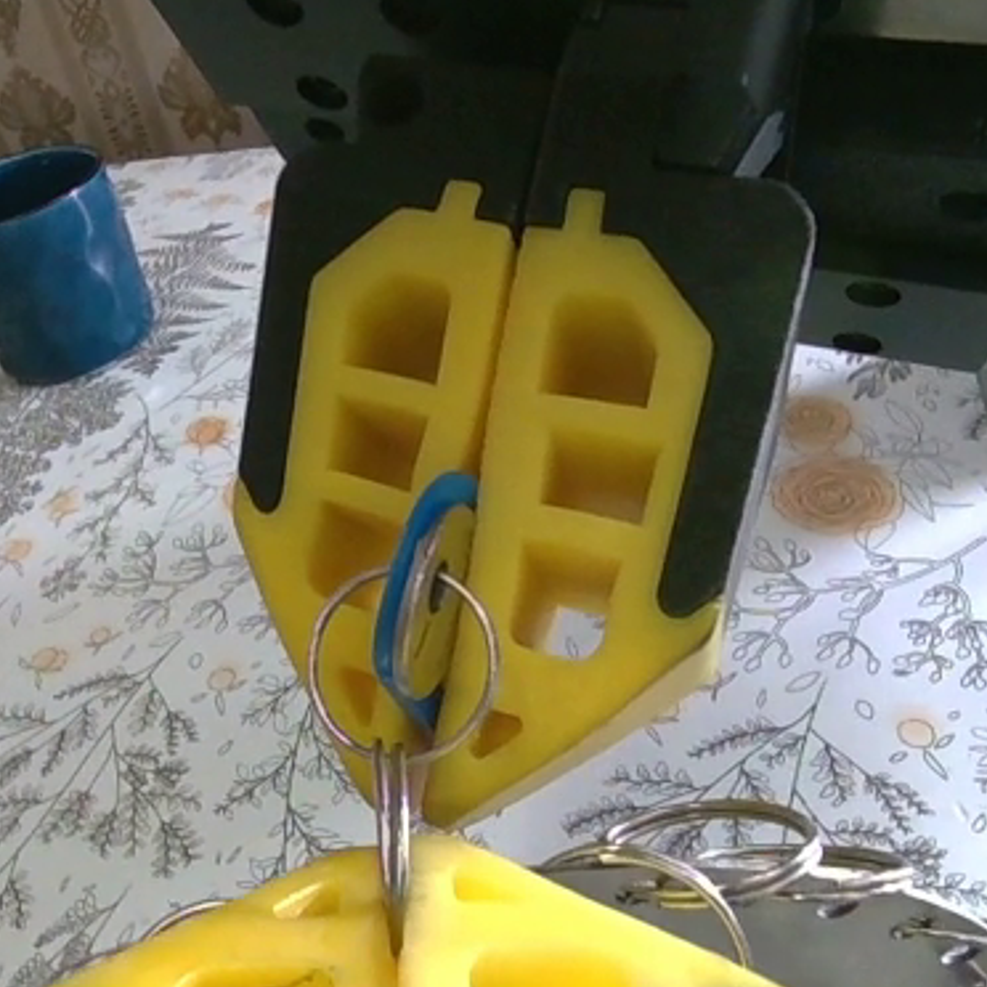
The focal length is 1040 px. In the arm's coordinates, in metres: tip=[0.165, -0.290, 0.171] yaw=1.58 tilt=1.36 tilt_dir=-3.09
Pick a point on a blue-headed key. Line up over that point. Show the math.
Blue-headed key: at (417, 600)
Where the gripper would land: below the picture
Offset right in the picture ≈ 0.005 m
Offset up in the picture ≈ 0.024 m
Picture right, in the arm's axes = (cos(yaw), sin(yaw)) = (cos(1.58), sin(1.58)) = (-0.009, 1.000)
Picture up, in the arm's axes = (-sin(yaw), cos(yaw)) = (-1.000, -0.009)
Move = offset right × picture right + offset up × picture up = 0.005 × (-0.009, 1.000) + 0.024 × (-1.000, -0.009) = (-0.024, 0.005) m
Target = tip + move = (0.165, -0.290) + (-0.024, 0.005) = (0.141, -0.285) m
Distance to move = √((-0.024)² + 0.005²) = 0.025 m
Lined up to begin with (within 0.02 m)? 0.025 ≥ 0.02, so no
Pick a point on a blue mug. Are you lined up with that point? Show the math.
Blue mug: at (30, 253)
Where the gripper would land: below the picture
Offset right in the picture ≈ -0.175 m
Offset up in the picture ≈ 0.374 m
Picture right, in the arm's axes = (cos(yaw), sin(yaw)) = (cos(1.58), sin(1.58)) = (-0.009, 1.000)
Picture up, in the arm's axes = (-sin(yaw), cos(yaw)) = (-1.000, -0.009)
Move = offset right × picture right + offset up × picture up = -0.175 × (-0.009, 1.000) + 0.374 × (-1.000, -0.009) = (-0.372, -0.178) m
Target = tip + move = (0.165, -0.290) + (-0.372, -0.178) = (-0.207, -0.468) m
Distance to move = √((-0.372)² + (-0.178)²) = 0.412 m
Lined up (within 0.02 m)? 0.412 ≥ 0.02, so no
